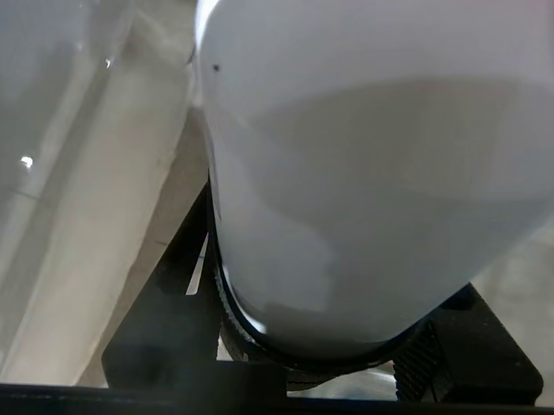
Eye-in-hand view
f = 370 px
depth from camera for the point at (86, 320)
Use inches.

About 16.8 in from the camera.

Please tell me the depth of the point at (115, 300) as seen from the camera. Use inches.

Somewhere near 18.0 in.

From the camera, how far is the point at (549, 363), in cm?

The camera is 50.3 cm from the point at (549, 363).

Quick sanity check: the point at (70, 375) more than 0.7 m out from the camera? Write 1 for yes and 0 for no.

0

